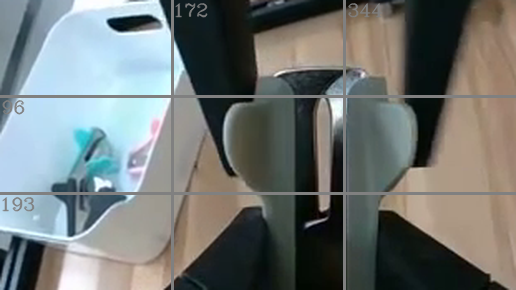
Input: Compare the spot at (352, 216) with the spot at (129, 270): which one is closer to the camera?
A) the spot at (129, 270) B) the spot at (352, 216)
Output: B
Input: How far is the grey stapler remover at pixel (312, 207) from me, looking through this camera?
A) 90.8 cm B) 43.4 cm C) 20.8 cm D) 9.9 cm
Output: D
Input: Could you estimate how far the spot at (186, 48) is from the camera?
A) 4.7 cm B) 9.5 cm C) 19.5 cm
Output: B
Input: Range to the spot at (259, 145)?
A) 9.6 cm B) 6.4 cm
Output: A
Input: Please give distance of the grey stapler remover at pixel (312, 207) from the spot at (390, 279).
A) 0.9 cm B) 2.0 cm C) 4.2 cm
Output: B
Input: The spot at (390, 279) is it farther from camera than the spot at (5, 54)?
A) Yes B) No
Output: B
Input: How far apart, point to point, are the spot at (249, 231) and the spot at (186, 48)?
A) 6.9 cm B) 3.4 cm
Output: B
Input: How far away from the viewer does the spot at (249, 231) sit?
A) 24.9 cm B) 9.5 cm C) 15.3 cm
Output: B
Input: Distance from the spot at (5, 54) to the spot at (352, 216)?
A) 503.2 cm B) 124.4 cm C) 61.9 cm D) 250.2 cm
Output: D
